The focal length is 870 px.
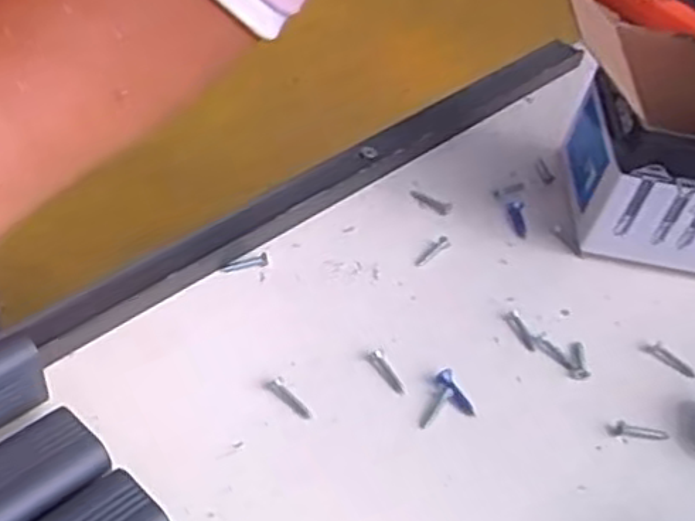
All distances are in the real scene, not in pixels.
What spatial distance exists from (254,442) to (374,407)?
0.157 ft

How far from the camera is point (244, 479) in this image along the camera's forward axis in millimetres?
279

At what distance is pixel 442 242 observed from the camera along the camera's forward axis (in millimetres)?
384

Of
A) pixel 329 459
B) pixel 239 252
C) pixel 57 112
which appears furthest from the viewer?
pixel 239 252

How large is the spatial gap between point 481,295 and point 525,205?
61 millimetres

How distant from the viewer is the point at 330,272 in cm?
36.2

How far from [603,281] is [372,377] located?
12.1cm

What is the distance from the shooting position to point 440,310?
360mm

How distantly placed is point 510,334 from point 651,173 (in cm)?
8.3

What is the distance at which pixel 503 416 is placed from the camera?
0.323 metres

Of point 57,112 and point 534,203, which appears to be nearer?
point 57,112

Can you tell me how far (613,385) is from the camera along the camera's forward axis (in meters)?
0.345

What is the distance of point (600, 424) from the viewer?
1.088 ft

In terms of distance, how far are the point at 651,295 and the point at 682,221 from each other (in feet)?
0.105

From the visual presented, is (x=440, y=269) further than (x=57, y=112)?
Yes

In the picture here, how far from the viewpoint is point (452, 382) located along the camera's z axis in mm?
326

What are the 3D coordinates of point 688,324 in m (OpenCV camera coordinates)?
(0.135, 0.028, 0.381)

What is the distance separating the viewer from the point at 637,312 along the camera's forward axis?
379 millimetres

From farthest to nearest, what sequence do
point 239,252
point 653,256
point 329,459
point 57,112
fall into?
point 653,256
point 239,252
point 329,459
point 57,112

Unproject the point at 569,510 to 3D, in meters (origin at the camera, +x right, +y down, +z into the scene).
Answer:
(0.072, 0.084, 0.300)

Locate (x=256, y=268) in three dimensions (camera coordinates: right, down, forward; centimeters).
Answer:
(-3.7, 0.3, 35.3)

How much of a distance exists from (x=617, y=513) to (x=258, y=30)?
201 mm

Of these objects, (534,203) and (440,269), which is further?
(534,203)
